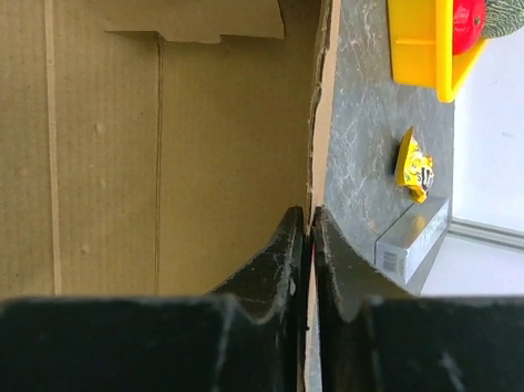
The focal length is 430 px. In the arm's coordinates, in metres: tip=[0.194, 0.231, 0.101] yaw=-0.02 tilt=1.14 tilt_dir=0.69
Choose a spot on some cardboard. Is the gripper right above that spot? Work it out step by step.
Cardboard: at (134, 163)
Spot straight below the gripper: (136, 183)
Gap right in the picture: about 0.000 m
Gap up in the picture: about 0.009 m
Picture right, in the arm's axes = (cos(yaw), sin(yaw)) = (cos(-0.02), sin(-0.02)) = (1.000, -0.020)
Picture up, in the arm's axes = (-sin(yaw), cos(yaw)) = (0.020, 1.000)
Move = gap right * picture right + gap up * picture up = 0.000 * (1.000, -0.020) + 0.009 * (0.020, 1.000) = (0.000, 0.009) m
Goal = tip + move = (0.194, 0.231) + (0.000, 0.009) = (0.194, 0.240) m
Distance to move = sqrt(0.000^2 + 0.009^2) = 0.009 m
Lined up (within 0.02 m)? 0.009 < 0.02, so yes
